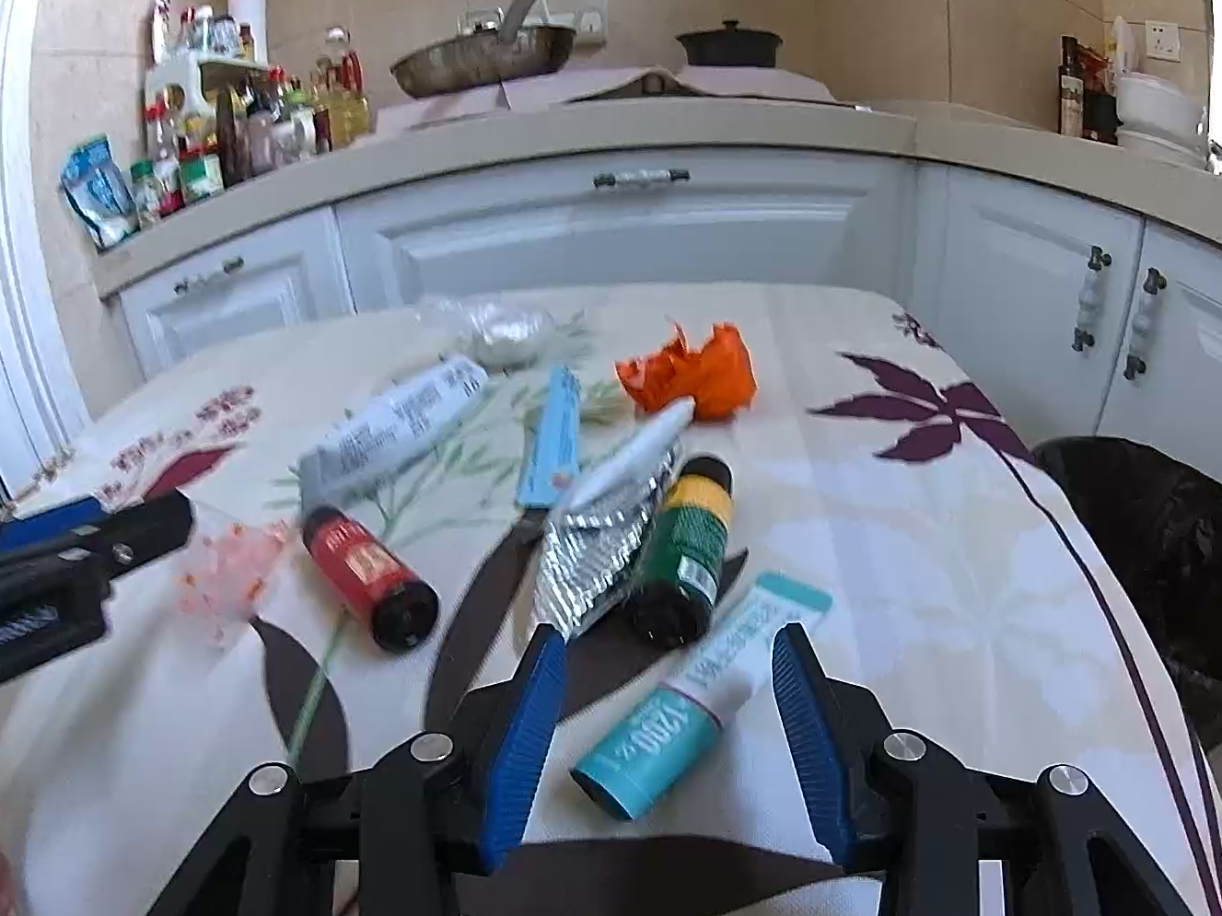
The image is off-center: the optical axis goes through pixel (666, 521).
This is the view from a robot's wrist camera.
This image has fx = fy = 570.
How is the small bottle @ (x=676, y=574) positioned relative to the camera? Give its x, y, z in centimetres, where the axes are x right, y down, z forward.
[0.1, 1.9, 14.3]

